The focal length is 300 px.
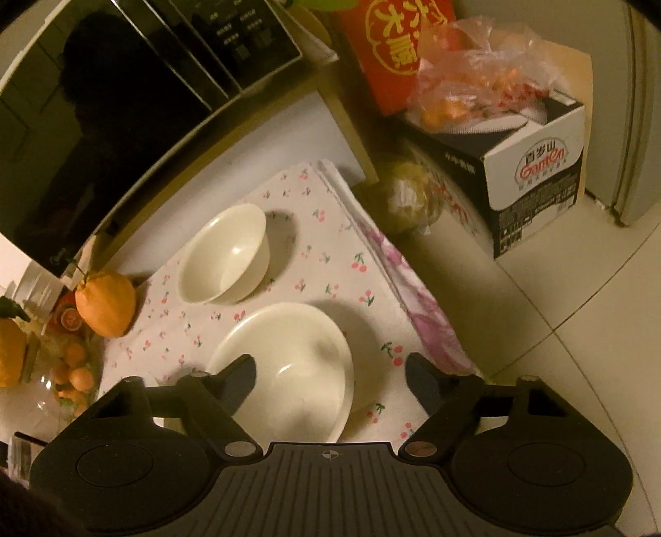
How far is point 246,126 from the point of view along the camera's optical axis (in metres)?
0.338

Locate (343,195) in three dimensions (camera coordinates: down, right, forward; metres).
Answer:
(-0.092, 0.012, 0.308)

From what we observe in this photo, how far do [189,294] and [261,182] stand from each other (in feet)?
0.655

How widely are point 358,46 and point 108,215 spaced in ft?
1.439

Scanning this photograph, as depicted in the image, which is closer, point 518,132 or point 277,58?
point 277,58

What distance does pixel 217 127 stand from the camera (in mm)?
344

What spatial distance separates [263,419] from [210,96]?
298mm

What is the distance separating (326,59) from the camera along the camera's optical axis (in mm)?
305

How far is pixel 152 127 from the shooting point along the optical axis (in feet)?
0.829

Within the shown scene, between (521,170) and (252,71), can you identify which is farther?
(521,170)

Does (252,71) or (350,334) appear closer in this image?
(350,334)

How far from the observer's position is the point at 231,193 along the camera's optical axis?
397 mm

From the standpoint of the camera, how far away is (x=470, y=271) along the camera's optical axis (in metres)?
0.531

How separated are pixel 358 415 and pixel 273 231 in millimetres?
211

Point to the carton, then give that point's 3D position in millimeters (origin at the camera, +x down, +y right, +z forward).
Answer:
(532, 181), at (-162, 316, 390)

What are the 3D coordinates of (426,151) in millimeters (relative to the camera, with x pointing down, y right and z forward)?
(-228, 163, 477)

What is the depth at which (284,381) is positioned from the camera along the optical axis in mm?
191

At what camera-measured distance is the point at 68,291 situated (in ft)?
1.221

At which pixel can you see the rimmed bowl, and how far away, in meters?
[289, 368], 0.194 meters
